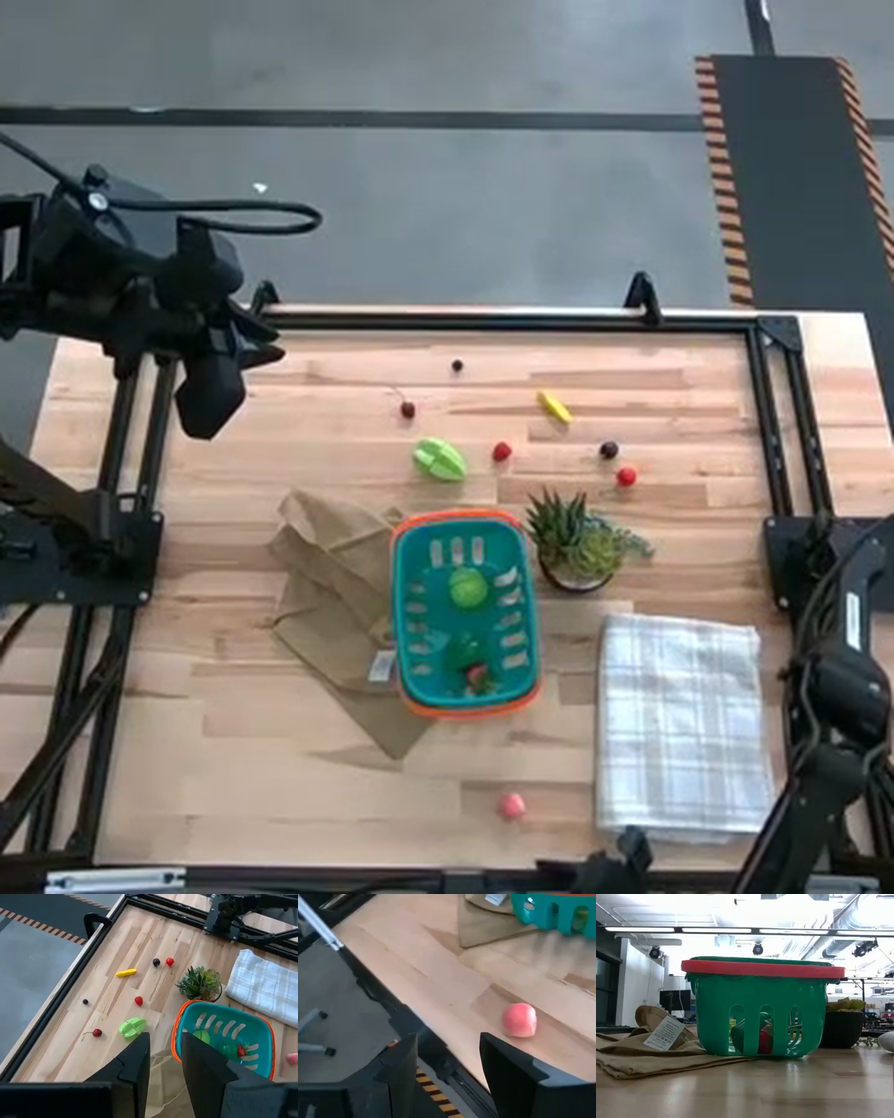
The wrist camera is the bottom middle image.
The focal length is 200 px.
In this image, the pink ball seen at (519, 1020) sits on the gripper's right.
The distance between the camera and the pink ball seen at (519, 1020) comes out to 178 mm.
